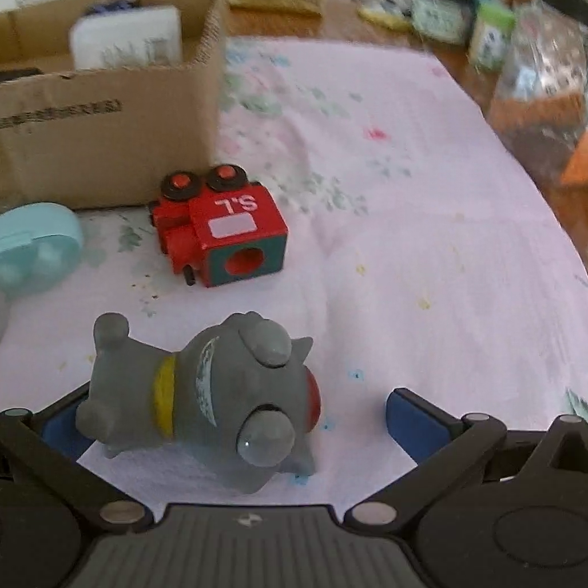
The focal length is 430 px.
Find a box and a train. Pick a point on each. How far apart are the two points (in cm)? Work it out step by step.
Box: pixel (24, 127), depth ≈ 16.0 cm
Train: pixel (221, 230), depth ≈ 16.4 cm
Gap in the image plane ≈ 10.1 cm
Depth gap = 16.4 - 16.0 = 0.4 cm
Distance = √(gap in the image plane² + depth gap²) = √(10.1² + 0.4²) = 10.1 cm
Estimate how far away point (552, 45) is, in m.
0.197
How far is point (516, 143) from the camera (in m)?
0.255
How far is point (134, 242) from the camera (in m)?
0.196
